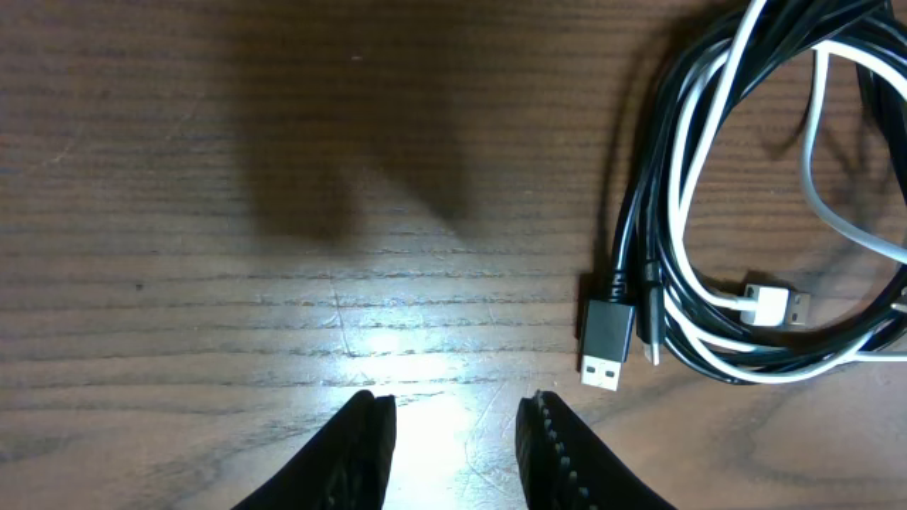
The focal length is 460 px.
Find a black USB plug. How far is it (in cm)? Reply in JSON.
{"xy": [610, 316], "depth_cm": 14.2}
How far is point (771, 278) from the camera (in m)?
0.161
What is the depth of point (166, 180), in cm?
11.4
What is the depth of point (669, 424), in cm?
17.1
